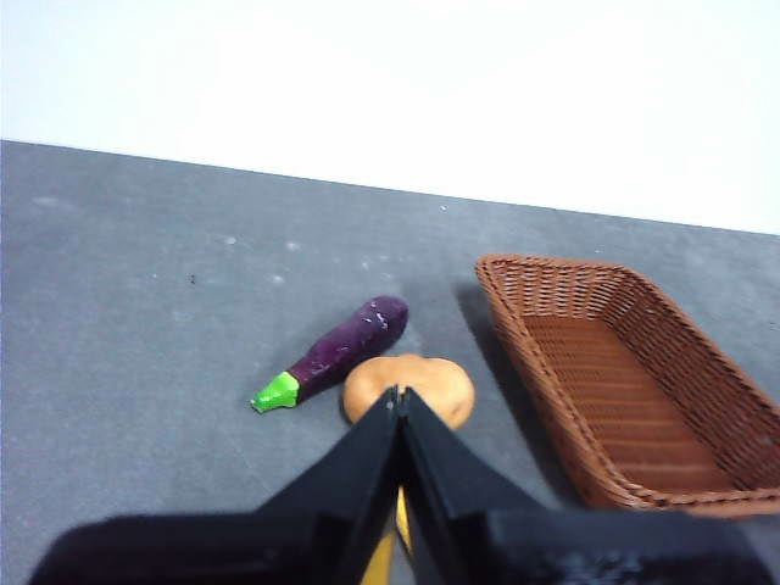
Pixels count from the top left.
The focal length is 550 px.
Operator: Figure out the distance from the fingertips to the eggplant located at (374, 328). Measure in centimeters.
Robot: Around 32.3 cm, I'd say.
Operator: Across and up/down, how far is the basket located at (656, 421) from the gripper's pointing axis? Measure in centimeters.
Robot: In gripper coordinates, pointing the fingers straight at the basket located at (656, 421) calls for a shift of 22.1 cm to the right and 19.8 cm down.
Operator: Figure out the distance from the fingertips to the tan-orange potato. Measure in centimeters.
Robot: Around 25.8 cm, I'd say.
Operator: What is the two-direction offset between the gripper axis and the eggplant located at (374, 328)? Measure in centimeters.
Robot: You'd move 2.0 cm to the left and 11.5 cm down.
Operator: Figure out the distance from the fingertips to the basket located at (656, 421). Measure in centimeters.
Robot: Around 41.8 cm, I'd say.
